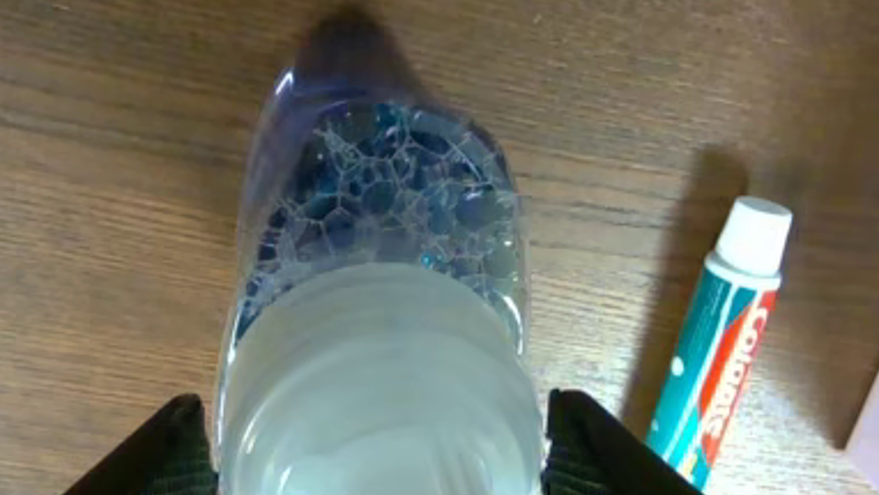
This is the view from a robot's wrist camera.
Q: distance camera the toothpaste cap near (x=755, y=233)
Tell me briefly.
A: The toothpaste cap near (x=755, y=233) lies at roughly 21.7 cm from the camera.
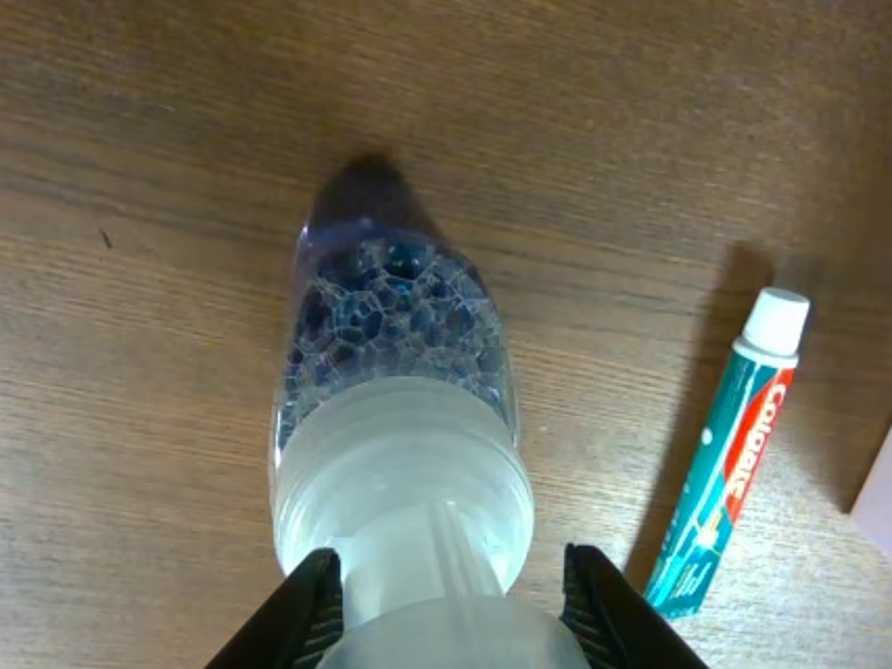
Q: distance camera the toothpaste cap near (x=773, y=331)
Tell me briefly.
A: The toothpaste cap near (x=773, y=331) lies at roughly 22.7 cm from the camera.
